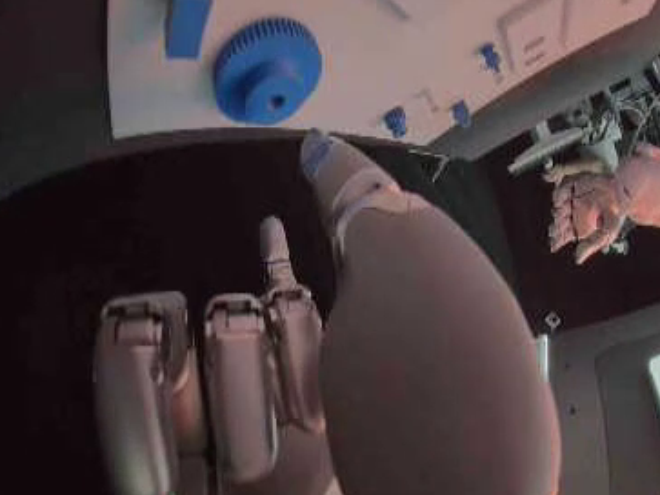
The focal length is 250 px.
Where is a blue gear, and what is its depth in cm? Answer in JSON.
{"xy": [270, 68], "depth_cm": 10.3}
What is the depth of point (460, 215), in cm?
134.0
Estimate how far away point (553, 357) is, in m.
1.798
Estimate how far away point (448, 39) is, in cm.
14.2
